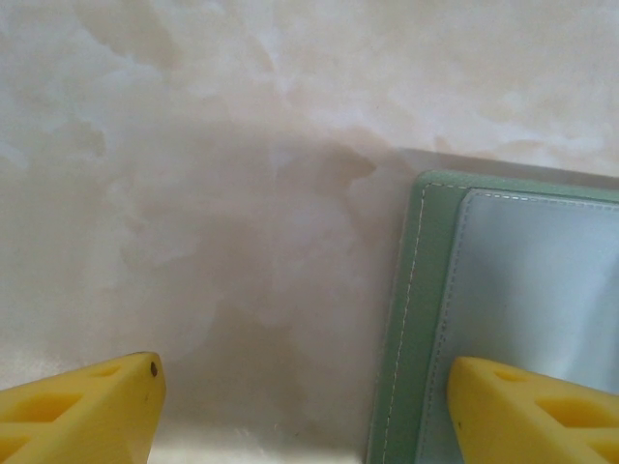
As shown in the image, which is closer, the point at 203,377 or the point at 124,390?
the point at 124,390

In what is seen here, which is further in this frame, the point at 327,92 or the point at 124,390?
the point at 327,92

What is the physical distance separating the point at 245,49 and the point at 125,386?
3.23 inches

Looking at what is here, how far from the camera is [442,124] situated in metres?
0.10

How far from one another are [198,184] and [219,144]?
0.45 inches

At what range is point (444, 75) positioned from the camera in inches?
3.71

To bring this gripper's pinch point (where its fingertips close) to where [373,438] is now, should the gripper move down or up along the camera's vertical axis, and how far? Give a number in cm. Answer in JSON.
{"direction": "down", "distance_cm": 1.9}

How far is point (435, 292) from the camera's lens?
90 millimetres

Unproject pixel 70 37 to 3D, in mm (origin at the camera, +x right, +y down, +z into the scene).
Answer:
(-60, -51, 96)

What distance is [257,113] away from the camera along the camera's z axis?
0.315 feet

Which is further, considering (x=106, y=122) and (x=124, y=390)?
(x=106, y=122)

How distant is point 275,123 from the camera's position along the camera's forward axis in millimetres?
96

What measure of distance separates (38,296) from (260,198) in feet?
0.21

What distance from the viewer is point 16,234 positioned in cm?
9.9

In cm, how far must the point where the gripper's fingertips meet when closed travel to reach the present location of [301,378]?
0.7

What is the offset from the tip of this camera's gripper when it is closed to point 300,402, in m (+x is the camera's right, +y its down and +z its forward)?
(-0.002, 0.010, 0.006)

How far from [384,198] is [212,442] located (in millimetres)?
79

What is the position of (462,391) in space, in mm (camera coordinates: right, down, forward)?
(37, 36, 87)

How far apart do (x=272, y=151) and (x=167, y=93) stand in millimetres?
30

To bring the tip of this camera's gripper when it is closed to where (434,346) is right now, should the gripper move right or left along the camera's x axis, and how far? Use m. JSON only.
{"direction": "right", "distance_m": 0.031}

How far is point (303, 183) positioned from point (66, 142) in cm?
6.2

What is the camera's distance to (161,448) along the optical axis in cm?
10.1

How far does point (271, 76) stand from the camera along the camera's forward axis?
0.10 m

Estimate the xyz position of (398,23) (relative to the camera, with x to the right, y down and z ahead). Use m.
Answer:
(0.024, -0.053, 0.094)

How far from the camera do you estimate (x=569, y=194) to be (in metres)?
0.09
